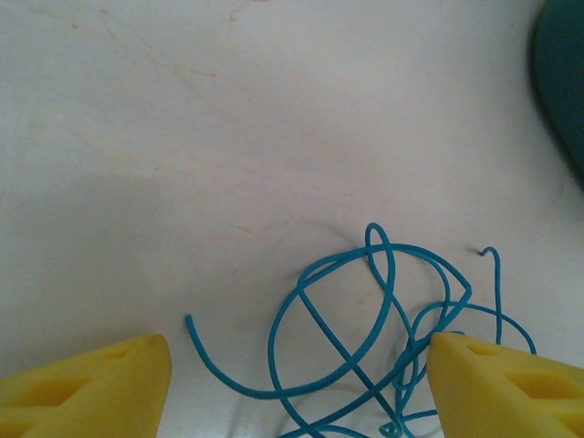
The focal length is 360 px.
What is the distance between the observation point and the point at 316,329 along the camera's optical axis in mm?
123

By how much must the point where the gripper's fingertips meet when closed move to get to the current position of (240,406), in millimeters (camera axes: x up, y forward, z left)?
(-23, 17, 18)

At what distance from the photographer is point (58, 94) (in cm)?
8.8

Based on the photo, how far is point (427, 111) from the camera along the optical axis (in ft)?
0.48

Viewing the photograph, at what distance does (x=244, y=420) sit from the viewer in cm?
11.1

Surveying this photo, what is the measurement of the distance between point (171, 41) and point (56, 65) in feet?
0.10

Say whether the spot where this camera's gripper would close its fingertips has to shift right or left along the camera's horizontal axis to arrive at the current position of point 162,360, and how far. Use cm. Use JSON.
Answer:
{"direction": "left", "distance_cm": 3.4}

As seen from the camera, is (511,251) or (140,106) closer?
(140,106)

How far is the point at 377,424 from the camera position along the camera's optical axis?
0.14 meters

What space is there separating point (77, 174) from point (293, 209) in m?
0.06

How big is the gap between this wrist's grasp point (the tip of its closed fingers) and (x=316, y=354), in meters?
0.03

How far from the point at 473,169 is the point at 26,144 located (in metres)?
0.16

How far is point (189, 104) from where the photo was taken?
0.10 meters

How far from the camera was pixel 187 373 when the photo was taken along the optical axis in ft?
0.34

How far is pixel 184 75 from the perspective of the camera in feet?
0.33

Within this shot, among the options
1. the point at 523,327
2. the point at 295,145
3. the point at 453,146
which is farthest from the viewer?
the point at 523,327

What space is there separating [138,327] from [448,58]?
0.510ft

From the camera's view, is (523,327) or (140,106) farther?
(523,327)

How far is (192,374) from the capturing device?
0.10 m

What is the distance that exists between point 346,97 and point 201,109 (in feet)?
0.17

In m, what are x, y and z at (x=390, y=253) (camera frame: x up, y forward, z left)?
(-0.013, 0.136, -0.037)

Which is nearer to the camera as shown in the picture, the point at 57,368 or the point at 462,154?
the point at 57,368

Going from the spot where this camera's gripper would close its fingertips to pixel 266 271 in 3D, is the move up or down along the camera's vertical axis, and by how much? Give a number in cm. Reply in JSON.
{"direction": "up", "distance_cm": 1.8}

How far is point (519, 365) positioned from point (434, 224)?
0.273ft

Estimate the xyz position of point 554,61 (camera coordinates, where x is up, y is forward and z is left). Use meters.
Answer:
(0.072, 0.163, -0.120)

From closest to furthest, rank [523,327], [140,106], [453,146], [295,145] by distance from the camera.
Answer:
[140,106]
[295,145]
[453,146]
[523,327]

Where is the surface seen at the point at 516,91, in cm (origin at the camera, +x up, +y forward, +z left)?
(6.2, 17.3, -10.9)
